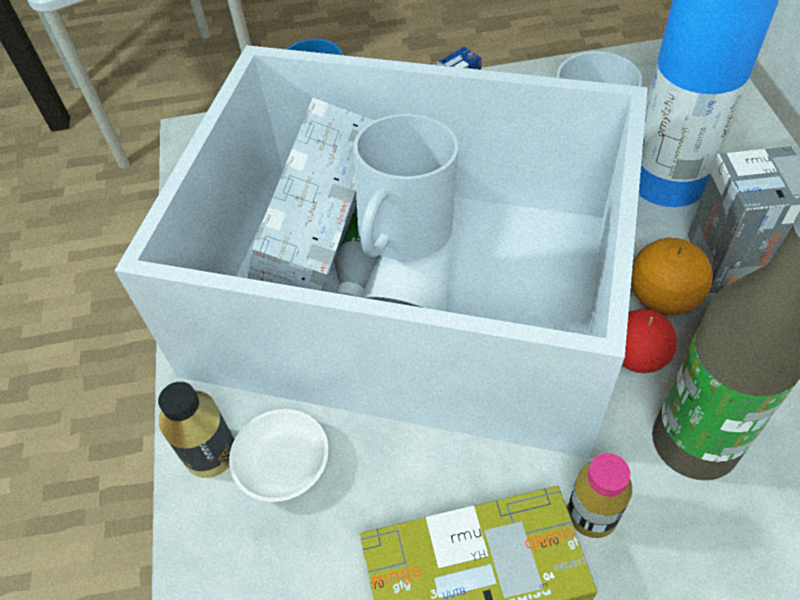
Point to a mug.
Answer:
(405, 199)

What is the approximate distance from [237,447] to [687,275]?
44.1cm

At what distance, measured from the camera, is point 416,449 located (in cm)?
68.4

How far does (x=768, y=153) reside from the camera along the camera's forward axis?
704 millimetres

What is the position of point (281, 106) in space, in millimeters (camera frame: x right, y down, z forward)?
(-128, -209, 813)

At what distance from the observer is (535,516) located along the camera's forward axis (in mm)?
602

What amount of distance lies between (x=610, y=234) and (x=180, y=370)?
16.66 inches

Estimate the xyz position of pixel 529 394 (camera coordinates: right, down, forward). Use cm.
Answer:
(10.4, 7.6, 60.5)

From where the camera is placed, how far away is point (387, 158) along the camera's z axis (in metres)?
0.690

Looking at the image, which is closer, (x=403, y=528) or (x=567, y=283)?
(x=403, y=528)

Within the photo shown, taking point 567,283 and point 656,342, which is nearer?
point 656,342

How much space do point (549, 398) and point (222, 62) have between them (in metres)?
1.784

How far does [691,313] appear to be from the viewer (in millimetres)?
753

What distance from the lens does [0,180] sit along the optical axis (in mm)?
1873

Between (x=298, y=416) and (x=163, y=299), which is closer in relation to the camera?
(x=163, y=299)

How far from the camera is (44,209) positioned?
1.804 m

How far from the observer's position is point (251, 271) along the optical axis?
2.305 ft

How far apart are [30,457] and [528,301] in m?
1.092
